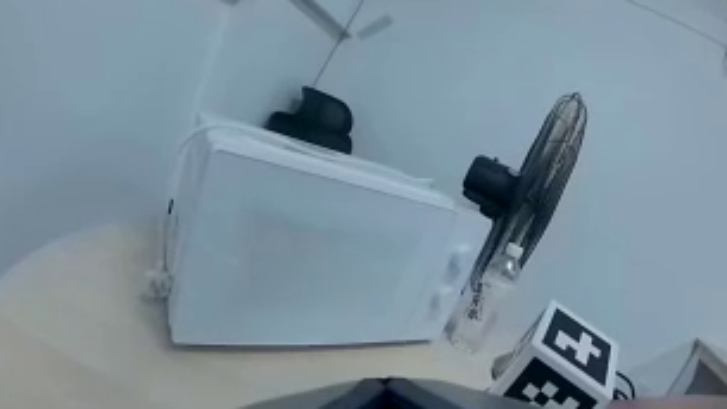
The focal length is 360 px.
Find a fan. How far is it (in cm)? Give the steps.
Position in the image: (521, 198)
Endpoints: (473, 161), (558, 204)
Size in pixels = √((558 − 473)² + (204 − 161)²) = 95 px
Real size ≈ 33.8 cm
Depth = focal length × real size / size in pixels = 360 × 33.8 / 95 = 128.1 cm
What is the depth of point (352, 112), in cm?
176.7
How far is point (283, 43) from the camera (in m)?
1.353
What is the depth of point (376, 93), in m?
1.733
